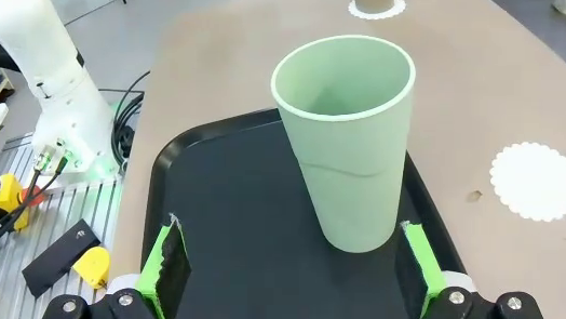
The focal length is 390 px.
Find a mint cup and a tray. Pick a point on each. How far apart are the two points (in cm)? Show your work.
Mint cup: pixel (342, 88), depth ≈ 27.8 cm
Tray: pixel (273, 293), depth ≈ 29.4 cm
Offset in the image plane ≈ 16.8 cm
Depth offset = 29.4 - 27.8 = 1.6 cm
Straight-line distance = √(offset in the image plane² + depth offset²) = √(16.8² + 1.6²) = 16.9 cm
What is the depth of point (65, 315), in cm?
8.1
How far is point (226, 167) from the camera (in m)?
0.411
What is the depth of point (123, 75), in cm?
245.6
